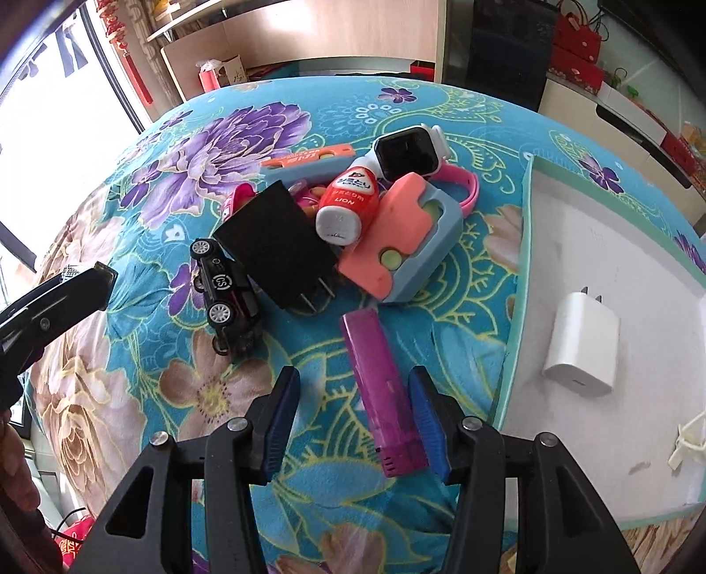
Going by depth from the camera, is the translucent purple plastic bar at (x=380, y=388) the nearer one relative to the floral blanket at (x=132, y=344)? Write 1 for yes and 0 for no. 1
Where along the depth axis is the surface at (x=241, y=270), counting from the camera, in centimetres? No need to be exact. Roughly 13cm
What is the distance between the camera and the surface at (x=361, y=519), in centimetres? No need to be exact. Roughly 9cm
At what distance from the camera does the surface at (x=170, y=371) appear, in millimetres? Roughly 130mm
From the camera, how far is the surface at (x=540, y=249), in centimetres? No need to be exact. Roughly 14cm
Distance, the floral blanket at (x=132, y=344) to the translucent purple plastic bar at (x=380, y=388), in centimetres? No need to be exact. Roughly 16cm
